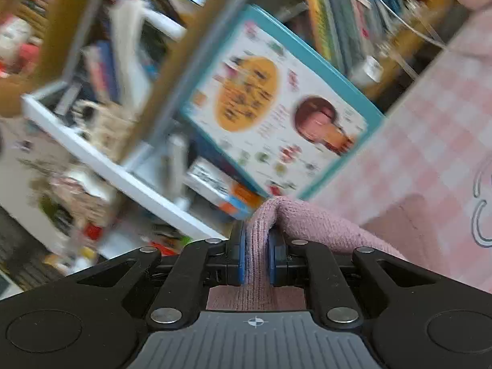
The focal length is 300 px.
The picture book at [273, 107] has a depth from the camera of 0.486 metres.
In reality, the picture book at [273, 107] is 0.282 metres wide.
